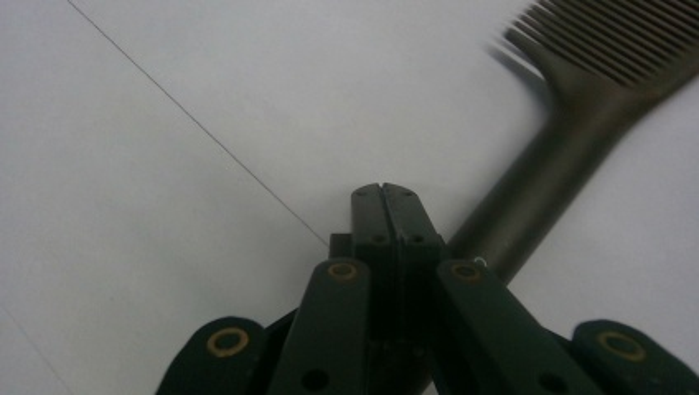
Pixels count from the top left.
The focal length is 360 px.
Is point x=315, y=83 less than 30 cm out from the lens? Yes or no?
yes
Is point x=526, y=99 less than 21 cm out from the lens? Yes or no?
yes
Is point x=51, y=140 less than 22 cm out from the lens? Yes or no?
yes
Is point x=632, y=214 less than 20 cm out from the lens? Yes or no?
yes
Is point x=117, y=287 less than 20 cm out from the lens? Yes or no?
yes
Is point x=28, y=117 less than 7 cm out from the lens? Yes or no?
no
